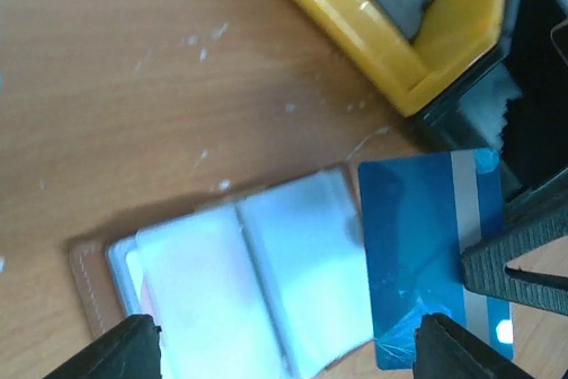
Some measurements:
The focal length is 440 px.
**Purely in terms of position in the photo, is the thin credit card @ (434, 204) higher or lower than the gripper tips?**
higher

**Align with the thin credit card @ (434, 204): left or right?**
right

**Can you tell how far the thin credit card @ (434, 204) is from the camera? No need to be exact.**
171 millimetres

